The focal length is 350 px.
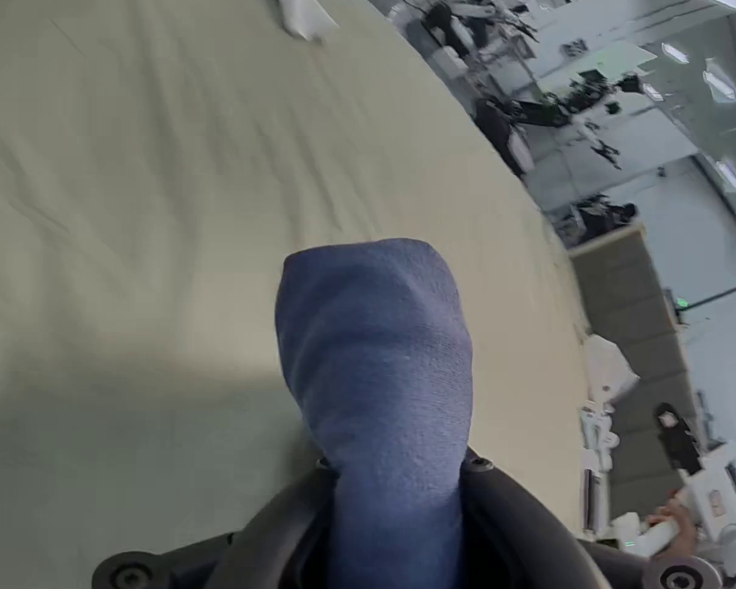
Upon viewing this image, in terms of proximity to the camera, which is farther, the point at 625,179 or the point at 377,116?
the point at 625,179

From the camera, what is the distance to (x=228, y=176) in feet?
0.760

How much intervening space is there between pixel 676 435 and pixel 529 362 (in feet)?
0.952

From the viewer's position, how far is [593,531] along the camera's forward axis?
62.1cm

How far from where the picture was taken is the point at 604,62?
2.858 metres

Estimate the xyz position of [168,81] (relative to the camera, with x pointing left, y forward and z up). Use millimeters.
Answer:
(158, 208, 161)

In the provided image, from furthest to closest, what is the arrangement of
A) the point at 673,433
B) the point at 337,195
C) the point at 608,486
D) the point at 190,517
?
the point at 608,486
the point at 673,433
the point at 337,195
the point at 190,517

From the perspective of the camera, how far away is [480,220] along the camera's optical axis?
0.587 m

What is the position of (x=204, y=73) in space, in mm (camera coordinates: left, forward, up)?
(144, 235, 184)

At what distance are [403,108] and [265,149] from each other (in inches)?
13.24

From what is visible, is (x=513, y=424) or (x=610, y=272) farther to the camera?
(x=610, y=272)

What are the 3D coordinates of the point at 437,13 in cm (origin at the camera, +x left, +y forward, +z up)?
(-64.4, 286.2, 302.2)

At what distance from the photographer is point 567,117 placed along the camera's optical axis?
218.7 cm

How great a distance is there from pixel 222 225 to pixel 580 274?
1.453m

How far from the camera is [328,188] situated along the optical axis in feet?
1.007

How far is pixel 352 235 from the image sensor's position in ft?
1.020

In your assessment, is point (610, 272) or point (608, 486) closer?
point (608, 486)

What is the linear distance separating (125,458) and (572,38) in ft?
20.954

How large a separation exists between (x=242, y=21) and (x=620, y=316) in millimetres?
1395

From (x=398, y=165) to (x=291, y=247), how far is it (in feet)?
0.761

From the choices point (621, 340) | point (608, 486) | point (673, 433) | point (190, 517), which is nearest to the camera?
point (190, 517)

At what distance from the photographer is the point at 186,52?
8.85 inches

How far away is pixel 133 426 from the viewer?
14.3 cm
